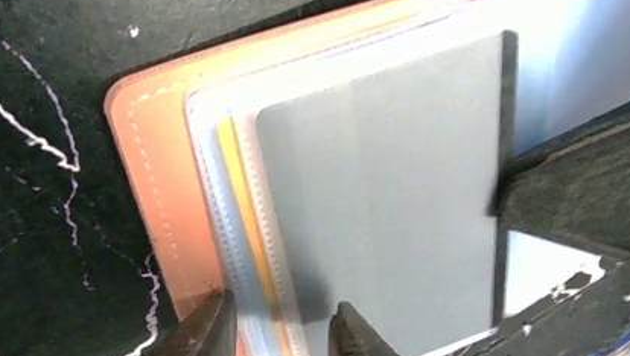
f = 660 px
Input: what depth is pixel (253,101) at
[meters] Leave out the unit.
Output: 0.121
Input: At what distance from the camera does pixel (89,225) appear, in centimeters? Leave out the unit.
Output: 12.3
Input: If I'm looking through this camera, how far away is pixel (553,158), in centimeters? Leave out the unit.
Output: 14.4
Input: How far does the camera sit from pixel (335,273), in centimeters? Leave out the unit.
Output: 15.3
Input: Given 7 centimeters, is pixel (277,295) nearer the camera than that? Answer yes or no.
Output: no
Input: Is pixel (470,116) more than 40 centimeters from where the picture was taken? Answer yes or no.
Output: no
